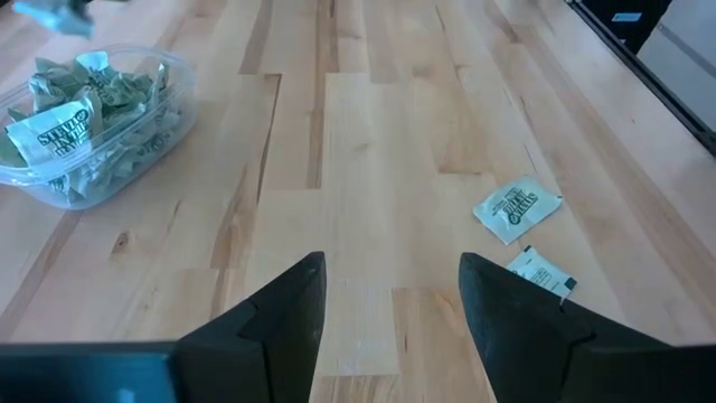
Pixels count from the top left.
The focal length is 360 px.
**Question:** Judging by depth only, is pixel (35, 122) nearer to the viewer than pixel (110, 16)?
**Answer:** yes

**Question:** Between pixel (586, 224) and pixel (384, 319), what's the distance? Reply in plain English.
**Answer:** Pixel (586, 224) and pixel (384, 319) sit about 6.2 inches from each other.

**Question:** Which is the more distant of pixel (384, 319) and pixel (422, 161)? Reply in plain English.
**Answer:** Depth comparison of pixel (384, 319) and pixel (422, 161): the farther is pixel (422, 161).

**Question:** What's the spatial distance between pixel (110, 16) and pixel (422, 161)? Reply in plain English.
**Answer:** The 3D distance between pixel (110, 16) and pixel (422, 161) comes to 16.8 inches.

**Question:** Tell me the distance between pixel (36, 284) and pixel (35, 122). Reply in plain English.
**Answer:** The Euclidean distance from pixel (36, 284) to pixel (35, 122) measures 3.8 inches.

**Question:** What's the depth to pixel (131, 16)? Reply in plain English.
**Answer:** The photo places pixel (131, 16) at a depth of 17.0 inches.

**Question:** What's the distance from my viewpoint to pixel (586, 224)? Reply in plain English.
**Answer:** The depth of pixel (586, 224) is 9.7 inches.

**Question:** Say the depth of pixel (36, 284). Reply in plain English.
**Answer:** Judging by eye, pixel (36, 284) is 8.3 inches from the camera.

